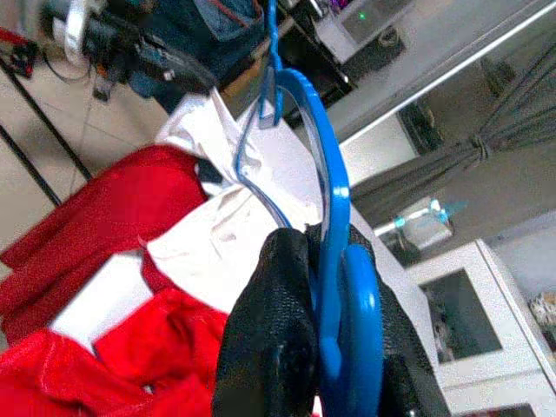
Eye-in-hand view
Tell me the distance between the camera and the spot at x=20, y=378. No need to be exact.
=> ~259 mm.
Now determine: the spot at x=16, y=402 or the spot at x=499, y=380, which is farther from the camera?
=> The spot at x=499, y=380.
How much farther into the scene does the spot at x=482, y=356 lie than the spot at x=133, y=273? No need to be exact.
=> ~603 mm.
